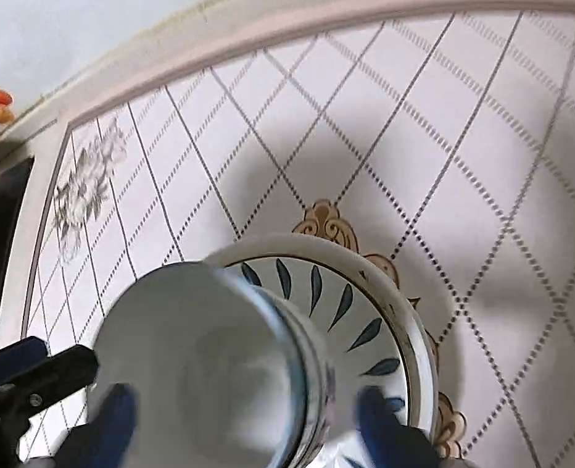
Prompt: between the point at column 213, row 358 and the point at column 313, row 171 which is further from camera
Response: point at column 313, row 171

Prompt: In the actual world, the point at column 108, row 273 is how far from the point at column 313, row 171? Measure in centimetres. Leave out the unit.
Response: 23.1

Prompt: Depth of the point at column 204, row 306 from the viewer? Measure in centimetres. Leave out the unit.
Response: 16.9

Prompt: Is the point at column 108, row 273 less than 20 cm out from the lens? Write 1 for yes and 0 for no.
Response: 0

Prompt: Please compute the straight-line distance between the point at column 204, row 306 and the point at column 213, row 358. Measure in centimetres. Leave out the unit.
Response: 2.6

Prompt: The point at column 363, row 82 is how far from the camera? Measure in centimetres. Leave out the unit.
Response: 30.0

